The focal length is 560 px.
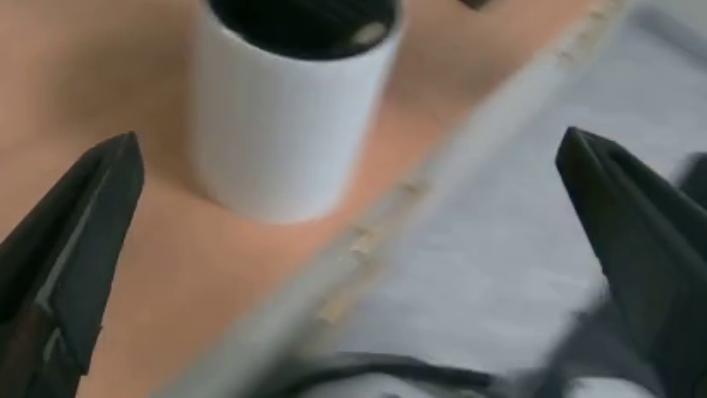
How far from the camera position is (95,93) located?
52.3 cm

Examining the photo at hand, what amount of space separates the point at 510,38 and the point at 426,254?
773 mm

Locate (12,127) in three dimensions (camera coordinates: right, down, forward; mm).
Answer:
(-310, -65, 482)

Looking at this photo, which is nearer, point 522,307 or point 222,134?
point 222,134

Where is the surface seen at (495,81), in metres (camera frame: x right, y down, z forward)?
(0.171, -0.144, 0.685)

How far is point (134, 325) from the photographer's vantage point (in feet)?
1.38

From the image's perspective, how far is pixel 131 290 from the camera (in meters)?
0.43

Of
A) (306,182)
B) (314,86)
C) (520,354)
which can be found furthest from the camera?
(520,354)

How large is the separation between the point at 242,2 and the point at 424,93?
12.73 inches

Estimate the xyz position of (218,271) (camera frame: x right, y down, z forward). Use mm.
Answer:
(-113, 61, 464)

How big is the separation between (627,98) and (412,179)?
151.8 cm

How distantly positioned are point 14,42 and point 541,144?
1.45 metres

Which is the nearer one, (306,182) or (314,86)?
(314,86)

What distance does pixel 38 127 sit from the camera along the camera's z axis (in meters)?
0.49

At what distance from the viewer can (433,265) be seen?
4.671 feet

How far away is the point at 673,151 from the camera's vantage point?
5.725ft

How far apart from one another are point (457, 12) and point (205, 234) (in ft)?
1.53

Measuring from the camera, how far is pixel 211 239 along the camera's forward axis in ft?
1.56

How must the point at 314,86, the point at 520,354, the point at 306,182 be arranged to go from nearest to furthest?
the point at 314,86
the point at 306,182
the point at 520,354

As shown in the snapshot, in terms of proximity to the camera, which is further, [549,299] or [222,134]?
[549,299]

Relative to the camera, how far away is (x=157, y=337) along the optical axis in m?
0.42

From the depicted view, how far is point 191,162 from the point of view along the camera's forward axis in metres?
0.50

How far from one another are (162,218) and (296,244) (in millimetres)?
119
